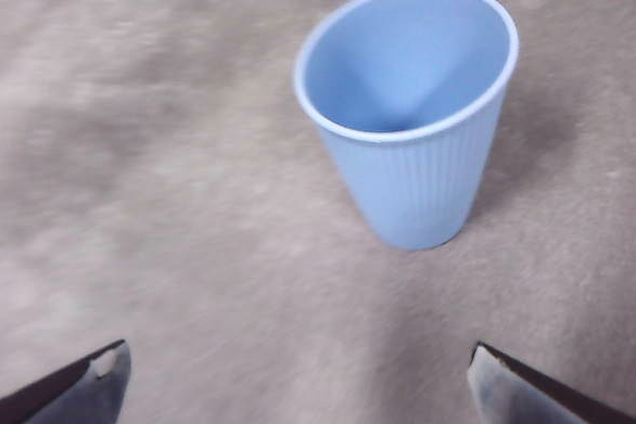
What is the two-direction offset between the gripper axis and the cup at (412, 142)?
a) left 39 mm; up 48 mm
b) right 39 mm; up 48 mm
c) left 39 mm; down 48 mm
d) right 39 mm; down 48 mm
b)
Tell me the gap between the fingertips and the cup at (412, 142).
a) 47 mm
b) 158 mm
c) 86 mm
c)
